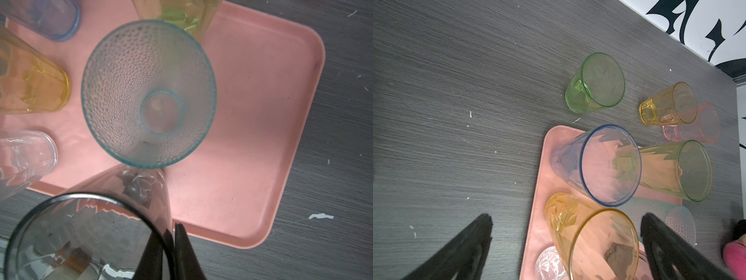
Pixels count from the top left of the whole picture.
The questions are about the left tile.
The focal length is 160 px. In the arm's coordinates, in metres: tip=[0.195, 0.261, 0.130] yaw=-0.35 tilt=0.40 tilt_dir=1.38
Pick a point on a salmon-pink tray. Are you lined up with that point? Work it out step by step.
Salmon-pink tray: pixel (258, 121)
Where the gripper would land: (168, 230)
Offset right in the image ≈ 0.110 m
Offset up in the image ≈ 0.066 m
Image right, in the arm's axes = (cos(yaw), sin(yaw)) = (cos(-0.35), sin(-0.35)) = (0.939, -0.343)
Image up, in the arm's axes = (-sin(yaw), cos(yaw)) = (0.343, 0.939)
Move = offset right × image right + offset up × image up = 0.110 × (0.939, -0.343) + 0.066 × (0.343, 0.939) = (0.126, 0.024) m
Target = tip + move = (0.195, 0.261) + (0.126, 0.024) = (0.321, 0.285) m
Length of the move = √(0.126² + 0.024²) = 0.128 m
Lined up (within 0.02 m)? 0.128 ≥ 0.02, so no
